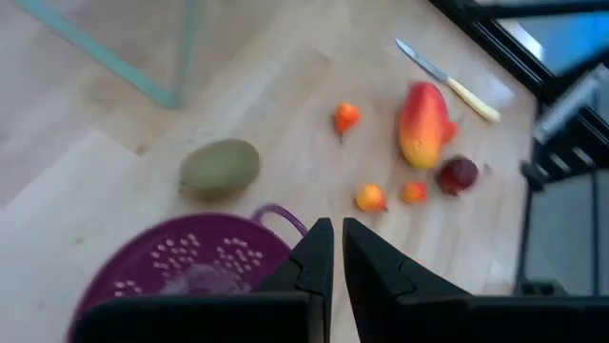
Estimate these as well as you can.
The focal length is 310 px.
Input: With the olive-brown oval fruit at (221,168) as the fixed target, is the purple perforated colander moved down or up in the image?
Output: Up
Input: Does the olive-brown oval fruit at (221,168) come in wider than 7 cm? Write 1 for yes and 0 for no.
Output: 0
